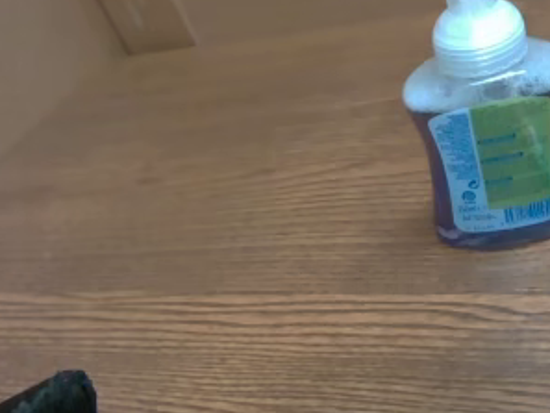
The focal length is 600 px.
What distance is pixel [302, 221] from the camera at?
A) 8.0 inches
B) 30.7 inches
C) 60.0 inches
D) 15.7 inches
Answer: D
What distance is pixel [219, 326] from the camera at?
A) 9.6 inches
B) 6.6 inches
C) 13.9 inches
D) 20.1 inches
Answer: C
What distance is pixel [193, 395] from the camera at?
A) 12.7 inches
B) 27.8 inches
Answer: A
What distance is pixel [545, 350] from the camera at?
A) 5.0 inches
B) 20.7 inches
C) 10.2 inches
D) 2.5 inches
Answer: C
What distance is pixel [284, 343] from the camera at?
A) 12.8 inches
B) 7.8 inches
Answer: A
What distance is pixel [102, 306] from the camera at?
A) 6.4 inches
B) 16.0 inches
C) 10.1 inches
Answer: B
Let me know the depth of pixel [506, 389].
A) 9.9 inches
B) 26.3 inches
C) 16.2 inches
Answer: A
